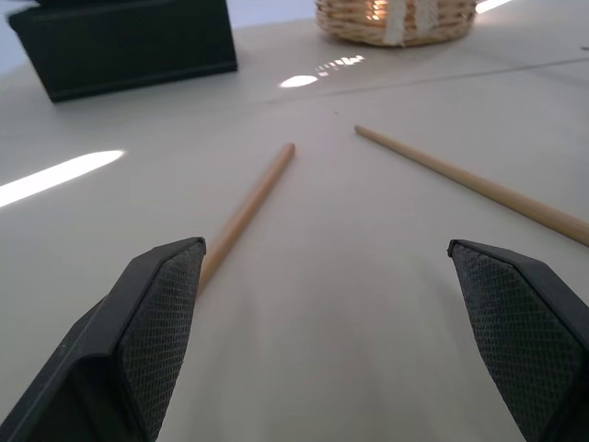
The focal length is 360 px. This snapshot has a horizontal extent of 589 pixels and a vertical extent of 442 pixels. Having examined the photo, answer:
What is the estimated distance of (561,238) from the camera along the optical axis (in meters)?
0.154

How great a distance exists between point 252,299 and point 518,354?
95mm

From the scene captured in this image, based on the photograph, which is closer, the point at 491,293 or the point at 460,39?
the point at 491,293

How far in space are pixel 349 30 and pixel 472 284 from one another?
17.09 inches

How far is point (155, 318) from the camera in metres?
0.068

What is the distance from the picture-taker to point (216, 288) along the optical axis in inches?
5.95

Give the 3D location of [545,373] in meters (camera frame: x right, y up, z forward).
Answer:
(0.045, -0.027, 0.064)

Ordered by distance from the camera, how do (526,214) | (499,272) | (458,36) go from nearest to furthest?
1. (499,272)
2. (526,214)
3. (458,36)

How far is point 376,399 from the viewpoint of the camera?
10.3cm

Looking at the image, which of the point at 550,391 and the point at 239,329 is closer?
the point at 550,391

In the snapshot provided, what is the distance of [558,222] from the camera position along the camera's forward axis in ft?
0.519

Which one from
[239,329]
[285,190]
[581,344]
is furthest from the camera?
[285,190]

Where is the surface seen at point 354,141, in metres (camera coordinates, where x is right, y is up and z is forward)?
(0.042, 0.055, 0.246)

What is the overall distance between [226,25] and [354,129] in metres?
0.227

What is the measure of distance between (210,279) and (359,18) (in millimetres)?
397

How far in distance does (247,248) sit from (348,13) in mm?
386

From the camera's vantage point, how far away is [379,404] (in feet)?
0.330

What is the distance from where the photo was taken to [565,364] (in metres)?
0.059

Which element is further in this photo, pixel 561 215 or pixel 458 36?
pixel 458 36

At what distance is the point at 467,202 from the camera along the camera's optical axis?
179 mm

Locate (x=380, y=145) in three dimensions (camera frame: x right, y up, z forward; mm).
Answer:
(56, 50, 236)

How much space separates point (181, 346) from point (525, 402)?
72 mm

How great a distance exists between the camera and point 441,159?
0.699ft
